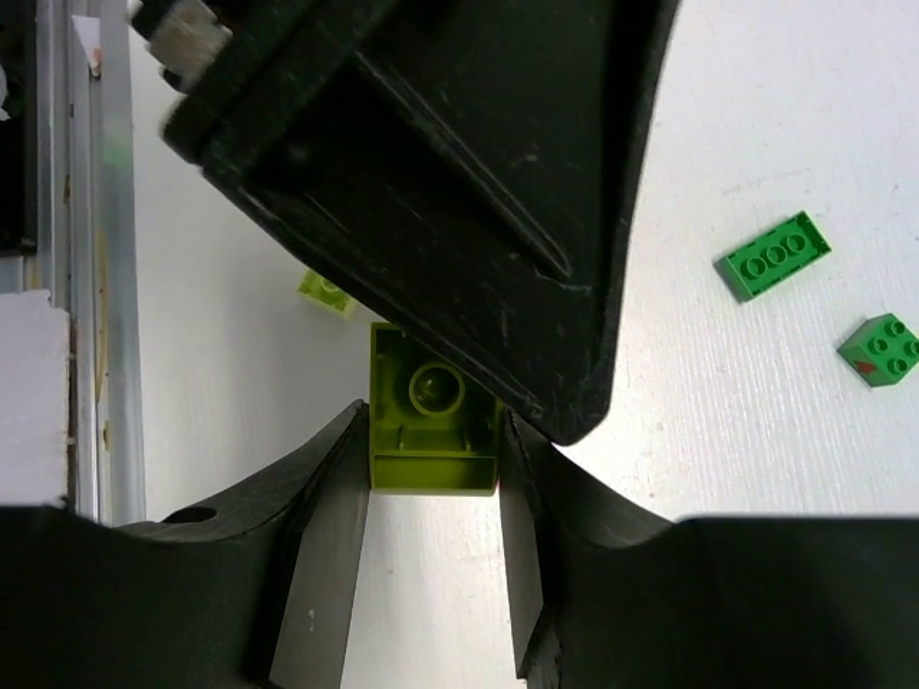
### Closer to the gripper's fingertips: the lime green lego at <434, 409> or the dark green plate at <776, 256>?
the lime green lego

### If the dark green sloped lego at <882, 350> moves right, does it get farther from the gripper?
yes

### Measured from the camera, is the lime green lego at <434, 409> farther or closer than the dark green sloped lego at <882, 350>?
closer

